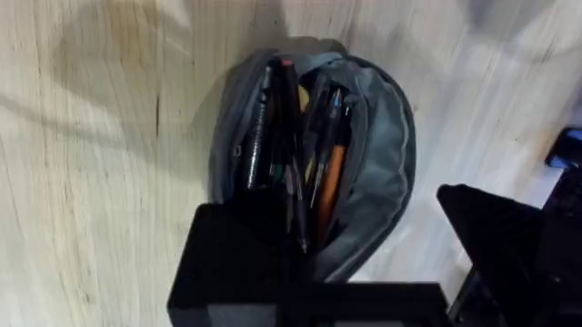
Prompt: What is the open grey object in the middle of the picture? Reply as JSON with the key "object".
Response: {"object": "pencil case"}

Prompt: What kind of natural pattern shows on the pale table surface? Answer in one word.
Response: Woodgrain

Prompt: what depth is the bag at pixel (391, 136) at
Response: 7.9in

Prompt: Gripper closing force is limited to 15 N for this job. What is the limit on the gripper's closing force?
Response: 15 N

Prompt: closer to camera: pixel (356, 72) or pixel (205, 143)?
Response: pixel (356, 72)

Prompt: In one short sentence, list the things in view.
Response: An open grey pouch holding pens, dark gripper parts and a small dark object at the right edge are on or above a pale wooden surface.

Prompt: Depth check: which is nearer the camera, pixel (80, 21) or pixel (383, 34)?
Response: pixel (80, 21)

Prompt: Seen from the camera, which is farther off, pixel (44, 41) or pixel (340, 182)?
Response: pixel (340, 182)

